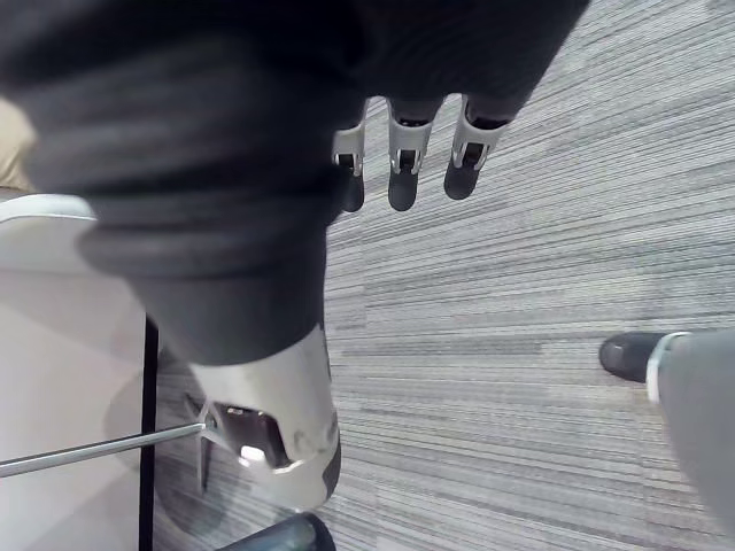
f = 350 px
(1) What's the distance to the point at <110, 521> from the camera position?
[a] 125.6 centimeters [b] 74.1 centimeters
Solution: a
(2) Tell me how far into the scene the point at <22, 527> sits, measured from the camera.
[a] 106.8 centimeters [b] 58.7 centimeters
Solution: a
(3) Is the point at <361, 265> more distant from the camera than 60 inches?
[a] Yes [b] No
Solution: b
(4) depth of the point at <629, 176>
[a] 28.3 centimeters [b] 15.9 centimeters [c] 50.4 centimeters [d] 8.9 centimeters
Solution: c
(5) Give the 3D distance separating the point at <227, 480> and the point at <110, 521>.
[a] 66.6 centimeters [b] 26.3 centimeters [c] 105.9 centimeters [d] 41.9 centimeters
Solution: a
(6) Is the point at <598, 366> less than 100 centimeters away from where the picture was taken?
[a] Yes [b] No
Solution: a
